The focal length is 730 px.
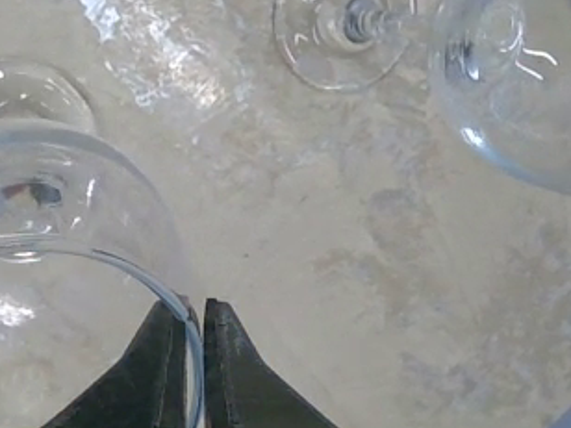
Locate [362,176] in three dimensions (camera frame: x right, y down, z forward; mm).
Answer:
(37, -18, 364)

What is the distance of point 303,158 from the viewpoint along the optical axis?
34.9cm

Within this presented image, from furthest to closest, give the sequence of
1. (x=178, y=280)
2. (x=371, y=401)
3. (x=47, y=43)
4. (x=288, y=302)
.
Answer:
1. (x=371, y=401)
2. (x=288, y=302)
3. (x=178, y=280)
4. (x=47, y=43)

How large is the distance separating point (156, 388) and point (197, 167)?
0.790 feet

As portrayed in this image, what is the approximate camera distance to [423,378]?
1.373ft

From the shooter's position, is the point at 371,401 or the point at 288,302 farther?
the point at 371,401

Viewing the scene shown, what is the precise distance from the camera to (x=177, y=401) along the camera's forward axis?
0.302ft

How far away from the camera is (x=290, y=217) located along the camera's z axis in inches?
14.01

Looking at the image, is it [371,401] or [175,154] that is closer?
[175,154]

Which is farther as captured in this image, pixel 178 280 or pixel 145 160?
pixel 178 280

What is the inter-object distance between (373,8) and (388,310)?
155 millimetres

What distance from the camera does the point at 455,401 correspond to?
43.3cm

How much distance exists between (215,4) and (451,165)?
14.8 cm

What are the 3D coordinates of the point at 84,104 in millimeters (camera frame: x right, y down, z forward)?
(-85, -46, 302)

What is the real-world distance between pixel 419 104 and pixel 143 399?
0.971 ft

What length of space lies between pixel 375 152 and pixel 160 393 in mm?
281

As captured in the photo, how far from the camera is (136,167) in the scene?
0.318 m

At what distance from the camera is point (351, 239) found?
0.372 metres

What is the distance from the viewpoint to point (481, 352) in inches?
16.87

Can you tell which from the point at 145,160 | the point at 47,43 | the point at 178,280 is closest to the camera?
the point at 47,43

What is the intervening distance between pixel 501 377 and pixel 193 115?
9.73 inches

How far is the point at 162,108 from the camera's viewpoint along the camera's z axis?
31.6 centimetres

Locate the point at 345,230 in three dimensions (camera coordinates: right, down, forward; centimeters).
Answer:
(2.9, 0.8, 37.0)
